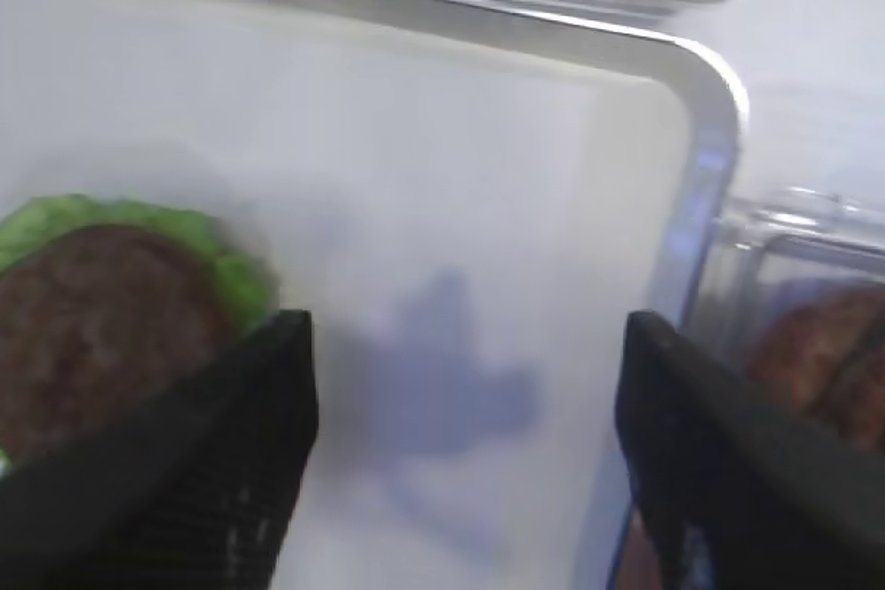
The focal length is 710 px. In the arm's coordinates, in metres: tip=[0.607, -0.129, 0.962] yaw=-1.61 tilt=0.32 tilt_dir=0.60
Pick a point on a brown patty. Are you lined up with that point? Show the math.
Brown patty: at (111, 312)
Going straight down, the gripper lands at: (536, 249)
Offset right in the picture ≈ -0.132 m
Offset up in the picture ≈ -0.018 m
Picture right, in the arm's axes = (cos(yaw), sin(yaw)) = (cos(-1.61), sin(-1.61)) = (-0.039, -0.999)
Picture up, in the arm's axes = (-sin(yaw), cos(yaw)) = (0.999, -0.039)
Move = offset right · picture right + offset up · picture up = -0.132 · (-0.039, -0.999) + (-0.018) · (0.999, -0.039) = (-0.013, 0.133) m
Target = tip + move = (0.607, -0.129) + (-0.013, 0.133) = (0.594, 0.004) m
Length of the move = √((-0.013)² + 0.133²) = 0.134 m
Lined up (within 0.02 m)? 0.134 ≥ 0.02, so no
